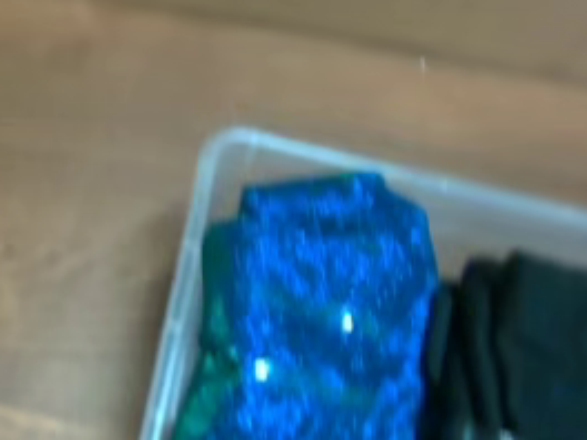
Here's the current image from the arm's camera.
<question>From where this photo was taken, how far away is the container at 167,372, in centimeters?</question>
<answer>Maybe 39.2 cm.</answer>
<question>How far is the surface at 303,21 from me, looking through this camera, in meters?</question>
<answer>Roughly 0.680 m.</answer>
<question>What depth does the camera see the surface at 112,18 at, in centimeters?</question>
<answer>Looks like 64.2 cm.</answer>
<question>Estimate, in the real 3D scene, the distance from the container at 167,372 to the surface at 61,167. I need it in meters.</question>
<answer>Straight line: 0.247 m.</answer>
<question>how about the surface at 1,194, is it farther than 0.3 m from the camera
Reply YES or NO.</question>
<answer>YES.</answer>
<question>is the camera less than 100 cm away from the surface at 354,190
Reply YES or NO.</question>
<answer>YES.</answer>
